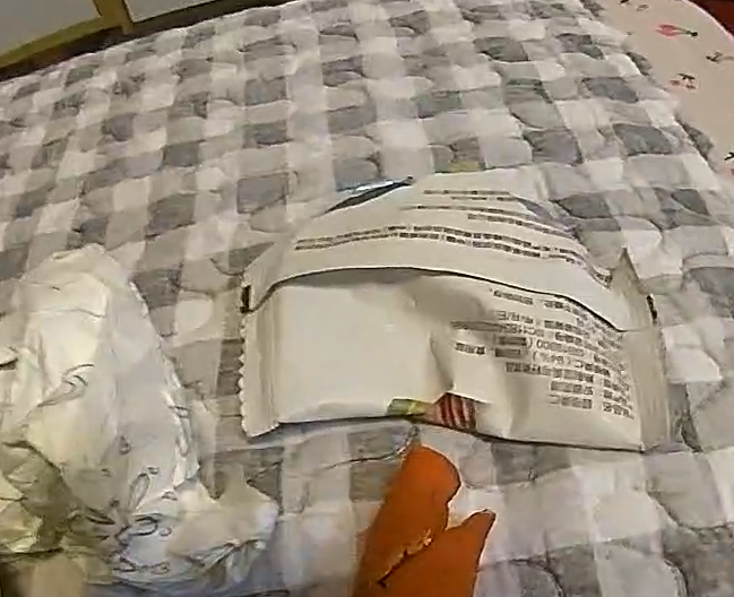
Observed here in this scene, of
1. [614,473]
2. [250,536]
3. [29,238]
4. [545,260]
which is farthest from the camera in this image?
[29,238]

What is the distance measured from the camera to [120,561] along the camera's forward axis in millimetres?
116

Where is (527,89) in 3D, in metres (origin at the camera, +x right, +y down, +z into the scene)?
(0.055, -0.076, 0.234)

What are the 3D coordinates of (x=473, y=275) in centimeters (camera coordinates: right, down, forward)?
(2.3, -0.6, 15.3)

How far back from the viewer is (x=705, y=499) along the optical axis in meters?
0.127

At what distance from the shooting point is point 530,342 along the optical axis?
0.144 metres

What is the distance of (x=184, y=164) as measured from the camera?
0.236 metres

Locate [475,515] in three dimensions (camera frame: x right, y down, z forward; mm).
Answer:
(20, 39, 123)

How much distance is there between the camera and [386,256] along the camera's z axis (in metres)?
0.160

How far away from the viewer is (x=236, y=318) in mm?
181

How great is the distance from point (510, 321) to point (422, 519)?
48 millimetres

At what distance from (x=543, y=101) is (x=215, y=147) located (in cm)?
11.2

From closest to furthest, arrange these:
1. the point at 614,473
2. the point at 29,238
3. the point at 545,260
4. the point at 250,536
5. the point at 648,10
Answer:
the point at 250,536 → the point at 614,473 → the point at 545,260 → the point at 29,238 → the point at 648,10

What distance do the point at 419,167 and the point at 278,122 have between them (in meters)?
0.060

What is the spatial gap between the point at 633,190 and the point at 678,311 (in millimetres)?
47

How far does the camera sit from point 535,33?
0.264m

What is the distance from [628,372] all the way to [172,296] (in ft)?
0.398

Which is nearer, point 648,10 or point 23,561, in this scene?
point 23,561

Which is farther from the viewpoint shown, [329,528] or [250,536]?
[329,528]

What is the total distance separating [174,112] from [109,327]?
16.1 cm

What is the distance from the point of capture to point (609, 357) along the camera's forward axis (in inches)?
5.69

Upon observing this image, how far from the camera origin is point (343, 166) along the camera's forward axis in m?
0.218

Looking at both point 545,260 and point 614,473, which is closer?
point 614,473
